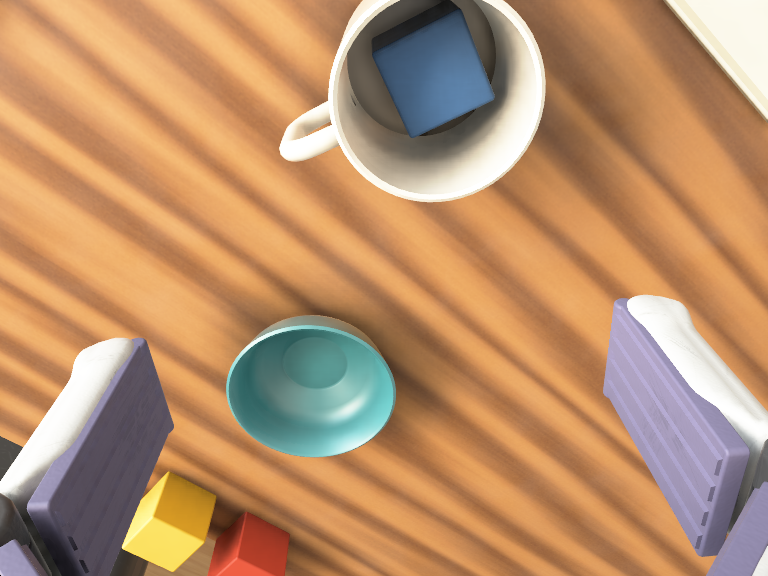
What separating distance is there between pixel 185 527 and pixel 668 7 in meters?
0.507

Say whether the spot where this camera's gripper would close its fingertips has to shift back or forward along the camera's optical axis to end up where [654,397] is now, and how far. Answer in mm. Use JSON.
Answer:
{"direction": "back", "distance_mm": 23}

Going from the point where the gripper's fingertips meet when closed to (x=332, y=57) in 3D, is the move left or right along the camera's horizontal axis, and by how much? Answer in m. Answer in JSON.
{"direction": "left", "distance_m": 0.031}

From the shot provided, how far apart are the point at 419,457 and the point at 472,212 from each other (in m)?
0.230

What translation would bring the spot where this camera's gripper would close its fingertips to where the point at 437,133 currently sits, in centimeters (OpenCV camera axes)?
(3.4, -11.3, 25.6)

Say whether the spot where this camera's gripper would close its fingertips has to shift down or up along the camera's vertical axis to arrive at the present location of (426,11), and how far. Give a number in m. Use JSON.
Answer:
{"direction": "up", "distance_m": 0.171}

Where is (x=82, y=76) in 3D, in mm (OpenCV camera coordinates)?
(-181, -127, 375)

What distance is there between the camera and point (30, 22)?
35.9 cm

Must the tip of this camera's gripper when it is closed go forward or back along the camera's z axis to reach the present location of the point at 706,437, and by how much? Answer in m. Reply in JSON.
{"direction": "back", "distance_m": 0.040}

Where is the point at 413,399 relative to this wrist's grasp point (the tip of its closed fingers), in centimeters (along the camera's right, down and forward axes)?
(2.4, 7.4, 37.0)

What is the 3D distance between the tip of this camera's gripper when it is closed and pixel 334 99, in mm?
184

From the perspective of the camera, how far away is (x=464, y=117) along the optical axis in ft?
1.268

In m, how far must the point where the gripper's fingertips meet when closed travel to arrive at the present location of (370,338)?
0.340

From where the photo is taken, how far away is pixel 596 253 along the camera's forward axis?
1.454ft

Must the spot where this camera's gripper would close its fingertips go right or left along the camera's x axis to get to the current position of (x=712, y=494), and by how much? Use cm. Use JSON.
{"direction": "right", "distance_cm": 5.0}

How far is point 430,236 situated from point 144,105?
20.1cm

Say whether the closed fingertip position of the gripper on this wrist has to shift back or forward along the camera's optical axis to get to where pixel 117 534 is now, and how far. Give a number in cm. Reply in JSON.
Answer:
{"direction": "back", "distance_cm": 2.5}

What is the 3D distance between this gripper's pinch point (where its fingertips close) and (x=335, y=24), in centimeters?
28.6

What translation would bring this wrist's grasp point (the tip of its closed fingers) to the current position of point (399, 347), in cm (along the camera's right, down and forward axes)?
(1.2, 3.0, 34.4)

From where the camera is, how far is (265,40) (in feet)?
1.204
